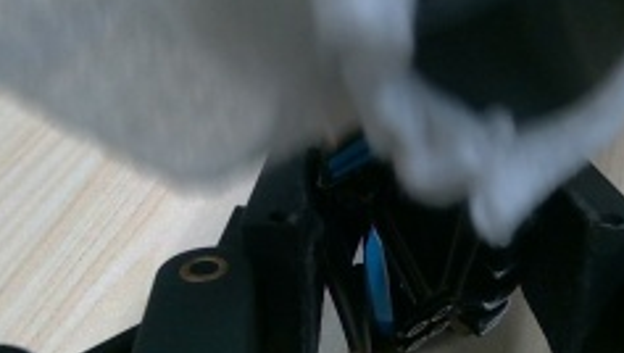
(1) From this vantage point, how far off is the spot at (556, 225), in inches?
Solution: 3.0 inches
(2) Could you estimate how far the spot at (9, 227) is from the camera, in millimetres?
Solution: 167 millimetres
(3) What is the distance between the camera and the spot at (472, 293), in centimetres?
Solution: 8.7 centimetres
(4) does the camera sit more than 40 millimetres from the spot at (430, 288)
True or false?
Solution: true
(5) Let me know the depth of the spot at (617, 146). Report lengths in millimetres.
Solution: 146 millimetres
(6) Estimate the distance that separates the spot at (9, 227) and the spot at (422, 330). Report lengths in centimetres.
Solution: 12.6 centimetres
